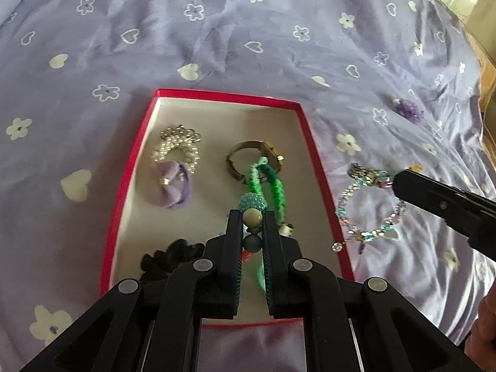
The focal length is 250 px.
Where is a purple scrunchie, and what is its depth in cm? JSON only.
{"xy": [173, 194], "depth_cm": 22.5}
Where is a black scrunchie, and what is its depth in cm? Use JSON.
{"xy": [157, 266], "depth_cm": 17.6}
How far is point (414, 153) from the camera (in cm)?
39.7
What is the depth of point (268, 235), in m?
0.098
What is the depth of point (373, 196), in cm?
30.4
